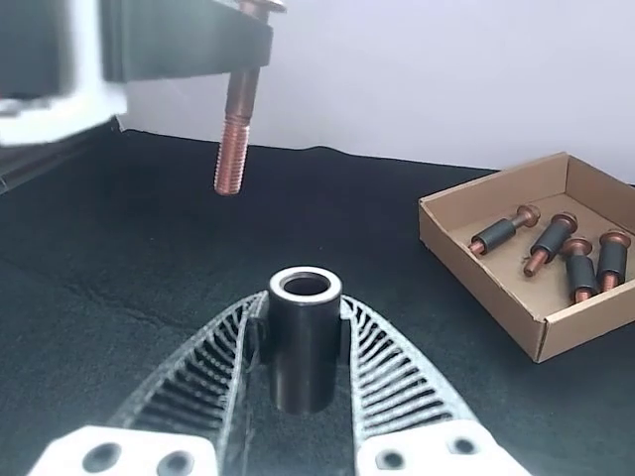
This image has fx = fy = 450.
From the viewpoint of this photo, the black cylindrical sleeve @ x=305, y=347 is 12.0 centimeters away.
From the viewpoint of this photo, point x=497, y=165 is 47.0 centimeters away.
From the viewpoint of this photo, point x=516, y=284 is 34.2 centimeters away.
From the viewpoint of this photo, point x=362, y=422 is 8.7 centimeters away.
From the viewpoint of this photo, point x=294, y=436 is 28.6 centimeters away.
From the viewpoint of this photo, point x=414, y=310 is 33.9 centimeters away.
